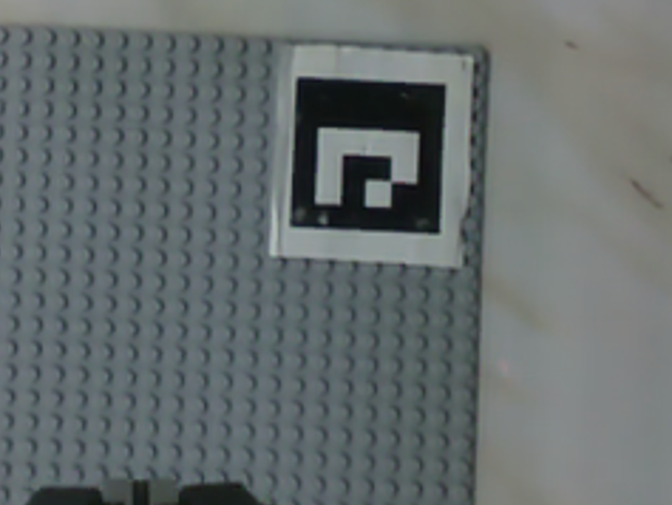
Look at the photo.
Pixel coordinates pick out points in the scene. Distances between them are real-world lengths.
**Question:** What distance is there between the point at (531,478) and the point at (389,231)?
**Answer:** 9.3cm

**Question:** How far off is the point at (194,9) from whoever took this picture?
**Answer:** 42.0cm

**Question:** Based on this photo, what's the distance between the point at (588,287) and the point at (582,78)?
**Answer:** 7.0cm

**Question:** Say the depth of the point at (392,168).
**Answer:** 42.9cm

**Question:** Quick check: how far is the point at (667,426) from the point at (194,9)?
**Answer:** 20.8cm

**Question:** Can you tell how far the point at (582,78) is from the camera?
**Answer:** 43.9cm

